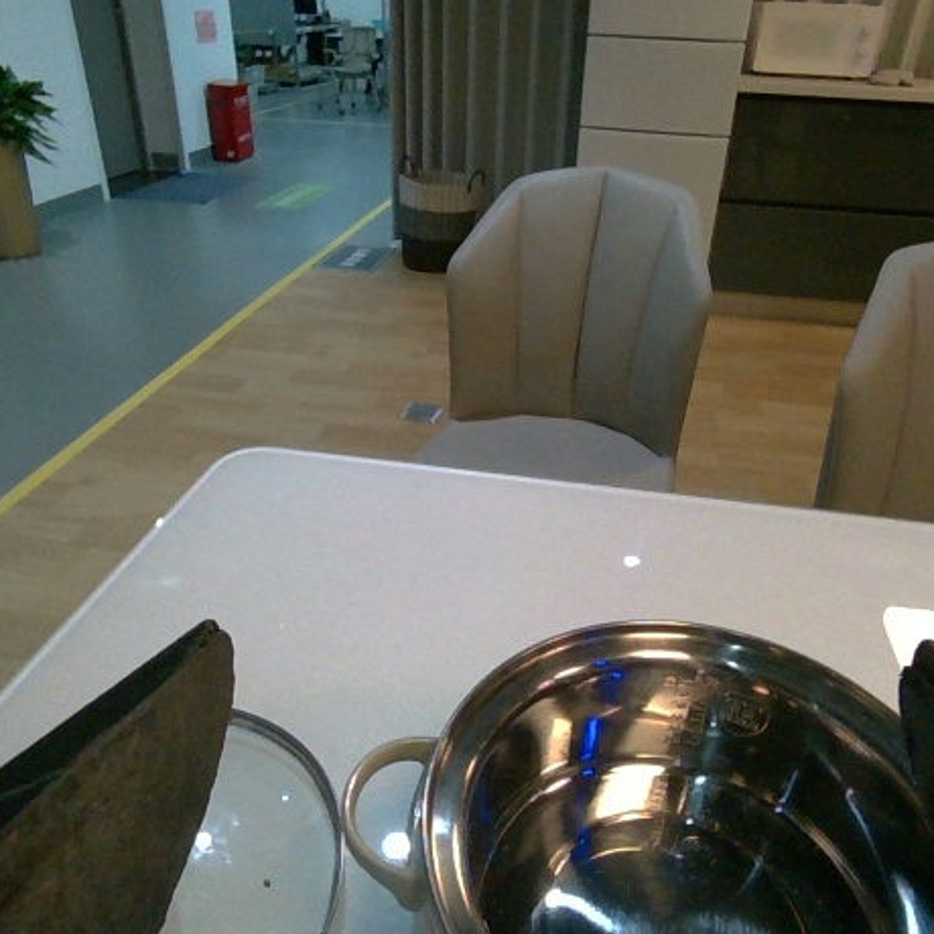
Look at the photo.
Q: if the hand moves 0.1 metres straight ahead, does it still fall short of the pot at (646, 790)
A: yes
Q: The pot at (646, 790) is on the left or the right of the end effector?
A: To grasp the pot at (646, 790), the jaws have to slide right.
